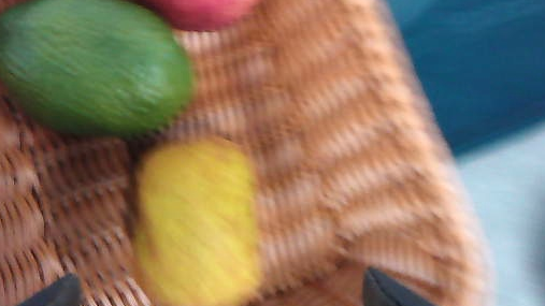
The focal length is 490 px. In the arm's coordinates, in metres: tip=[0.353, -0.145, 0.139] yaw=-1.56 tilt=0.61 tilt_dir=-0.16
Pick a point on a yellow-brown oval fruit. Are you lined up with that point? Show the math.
Yellow-brown oval fruit: at (196, 226)
Spot straight below the gripper: (207, 287)
Offset right in the picture ≈ -0.005 m
Offset up in the picture ≈ 0.023 m
Picture right, in the arm's axes = (cos(yaw), sin(yaw)) = (cos(-1.56), sin(-1.56)) = (0.011, -1.000)
Picture up, in the arm's axes = (-sin(yaw), cos(yaw)) = (1.000, 0.011)
Move = offset right * picture right + offset up * picture up = -0.005 * (0.011, -1.000) + 0.023 * (1.000, 0.011) = (0.023, 0.005) m
Goal = tip + move = (0.353, -0.145) + (0.023, 0.005) = (0.376, -0.140) m
Length of the move = sqrt(0.023^2 + 0.005^2) = 0.024 m
Lined up (within 0.02 m)? 0.024 >= 0.02, so no
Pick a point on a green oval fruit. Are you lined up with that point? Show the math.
Green oval fruit: at (88, 63)
Spot straight below the gripper: (207, 287)
Offset right in the picture ≈ -0.046 m
Offset up in the picture ≈ 0.083 m
Picture right, in the arm's axes = (cos(yaw), sin(yaw)) = (cos(-1.56), sin(-1.56)) = (0.011, -1.000)
Picture up, in the arm's axes = (-sin(yaw), cos(yaw)) = (1.000, 0.011)
Move = offset right * picture right + offset up * picture up = -0.046 * (0.011, -1.000) + 0.083 * (1.000, 0.011) = (0.082, 0.047) m
Goal = tip + move = (0.353, -0.145) + (0.082, 0.047) = (0.435, -0.098) m
Length of the move = sqrt(0.082^2 + 0.047^2) = 0.095 m
Lined up (within 0.02 m)? 0.095 >= 0.02, so no
